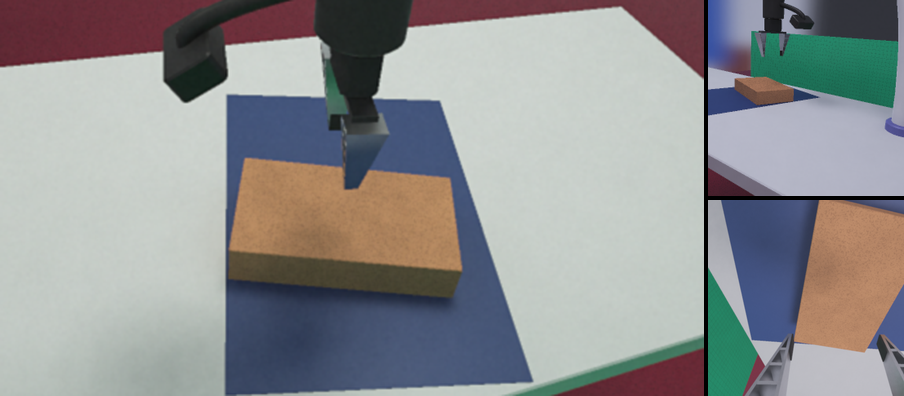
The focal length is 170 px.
Checking point (760, 251) against point (867, 259), the one with less depth is point (867, 259).
The estimated depth of the box near (856, 271) from the camera is 20.3 cm.
Relative to the camera, point (716, 226) sits at a depth of 23.0 cm.
For point (726, 235) versus point (844, 268), the deeper object is point (726, 235).
In this image, the depth of point (879, 262) is roughly 19.4 cm.
Between point (867, 259) and the box near (856, 271), the distance is 1.9 cm.
Straight-line distance, point (879, 262) to point (716, 226): 21.0 cm.
